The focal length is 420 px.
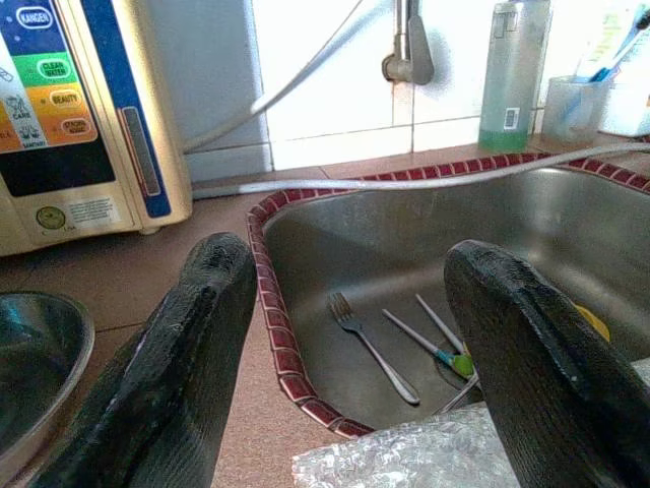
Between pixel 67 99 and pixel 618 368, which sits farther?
pixel 67 99

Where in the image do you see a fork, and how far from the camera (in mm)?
(390, 372), 421 mm

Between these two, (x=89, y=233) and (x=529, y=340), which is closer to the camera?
(x=529, y=340)

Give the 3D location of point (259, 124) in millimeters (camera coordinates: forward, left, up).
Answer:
(486, 84, 141)

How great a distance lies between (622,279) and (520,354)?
492 millimetres

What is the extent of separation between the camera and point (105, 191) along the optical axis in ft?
1.034

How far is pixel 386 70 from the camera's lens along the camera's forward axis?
49.9 cm

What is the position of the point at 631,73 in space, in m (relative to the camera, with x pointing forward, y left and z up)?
(0.536, -0.396, 0.223)

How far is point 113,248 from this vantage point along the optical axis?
1.158 ft

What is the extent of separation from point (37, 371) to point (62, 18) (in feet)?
0.717

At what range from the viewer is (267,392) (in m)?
0.212

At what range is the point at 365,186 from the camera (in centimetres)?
46.1

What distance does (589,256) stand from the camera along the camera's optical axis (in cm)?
49.5

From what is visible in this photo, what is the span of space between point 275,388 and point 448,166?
0.380 meters

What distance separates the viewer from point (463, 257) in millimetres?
97

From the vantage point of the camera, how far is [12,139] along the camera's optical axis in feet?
0.921

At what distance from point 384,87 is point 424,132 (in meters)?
0.085

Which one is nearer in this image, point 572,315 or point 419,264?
point 572,315
